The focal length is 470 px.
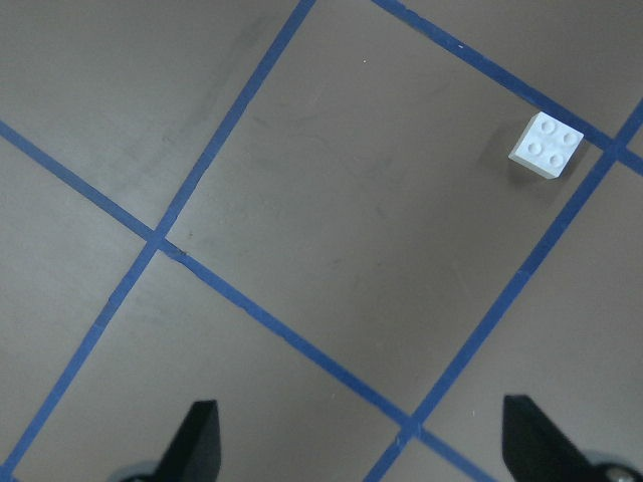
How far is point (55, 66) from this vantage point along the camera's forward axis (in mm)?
367

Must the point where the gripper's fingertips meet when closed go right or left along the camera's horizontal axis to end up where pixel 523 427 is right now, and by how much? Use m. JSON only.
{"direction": "right", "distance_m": 0.044}

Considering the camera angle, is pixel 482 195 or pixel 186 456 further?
pixel 482 195

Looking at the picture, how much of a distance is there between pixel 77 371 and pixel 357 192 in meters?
0.266

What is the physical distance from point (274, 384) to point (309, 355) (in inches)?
1.39

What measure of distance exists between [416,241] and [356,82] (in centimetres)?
12.3

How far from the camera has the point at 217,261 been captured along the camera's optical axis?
35.7 cm

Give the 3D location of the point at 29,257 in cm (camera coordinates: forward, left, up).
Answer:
(37.7, 23.8, -1.3)

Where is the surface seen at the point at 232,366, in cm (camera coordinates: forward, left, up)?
(36.0, 7.0, -9.6)

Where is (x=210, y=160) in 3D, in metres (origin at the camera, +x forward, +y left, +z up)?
(0.355, 0.086, 0.061)

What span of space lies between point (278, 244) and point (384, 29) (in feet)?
0.567

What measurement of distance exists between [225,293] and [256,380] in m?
0.070

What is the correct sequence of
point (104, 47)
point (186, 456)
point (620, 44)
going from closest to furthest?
point (186, 456)
point (620, 44)
point (104, 47)

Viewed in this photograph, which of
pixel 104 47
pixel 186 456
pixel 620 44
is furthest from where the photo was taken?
pixel 104 47

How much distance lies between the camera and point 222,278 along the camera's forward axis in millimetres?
358

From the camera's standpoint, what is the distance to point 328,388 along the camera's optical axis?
0.351 meters

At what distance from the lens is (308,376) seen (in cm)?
35.2

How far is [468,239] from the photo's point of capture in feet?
1.093

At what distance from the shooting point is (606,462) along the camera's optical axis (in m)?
0.327

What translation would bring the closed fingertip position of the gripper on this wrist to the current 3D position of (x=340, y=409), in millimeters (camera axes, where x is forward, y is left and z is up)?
(190, -1, -69)

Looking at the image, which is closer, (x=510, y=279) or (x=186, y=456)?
(x=186, y=456)

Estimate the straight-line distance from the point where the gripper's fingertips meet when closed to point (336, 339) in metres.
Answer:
0.189

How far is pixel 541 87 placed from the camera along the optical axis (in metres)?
0.322

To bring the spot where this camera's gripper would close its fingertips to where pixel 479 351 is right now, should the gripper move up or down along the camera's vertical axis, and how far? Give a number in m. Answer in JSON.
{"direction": "down", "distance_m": 0.022}

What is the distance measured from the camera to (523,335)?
13.03 inches

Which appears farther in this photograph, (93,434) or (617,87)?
(93,434)

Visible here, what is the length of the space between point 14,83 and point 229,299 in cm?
24.5
